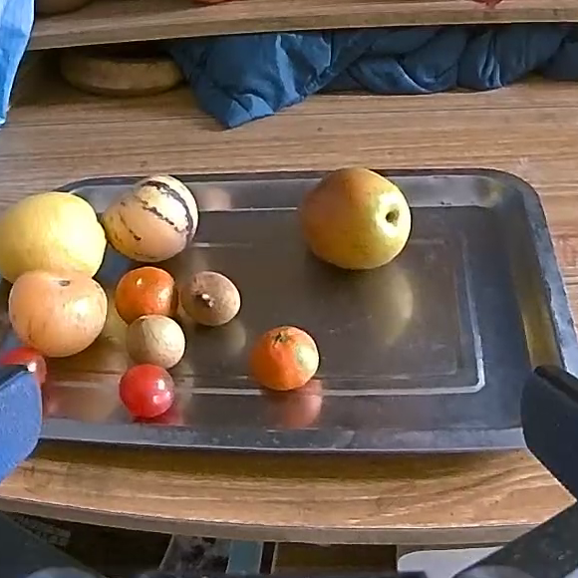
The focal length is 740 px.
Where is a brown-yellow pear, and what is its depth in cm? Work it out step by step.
Location: (352, 213)
Endpoints: (300, 218), (410, 218)
Size in pixels = 410 - 300 = 110 px
Actual size ~ 5.7 cm
Distance = focal length * actual size / size in pixels = 740 * 5.7 / 110 = 38.3 cm
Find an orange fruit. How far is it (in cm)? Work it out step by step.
Location: (285, 358)
Endpoints: (250, 358), (318, 358)
Size in pixels = 318 - 250 = 68 px
Actual size ~ 3.0 cm
Distance = focal length * actual size / size in pixels = 740 * 3.0 / 68 = 32.6 cm
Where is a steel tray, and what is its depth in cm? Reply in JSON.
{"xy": [430, 344], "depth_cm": 34.3}
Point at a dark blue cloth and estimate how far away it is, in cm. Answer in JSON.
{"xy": [241, 79], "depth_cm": 54.3}
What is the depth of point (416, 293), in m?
0.375
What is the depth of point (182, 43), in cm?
57.2
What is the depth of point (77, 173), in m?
0.505
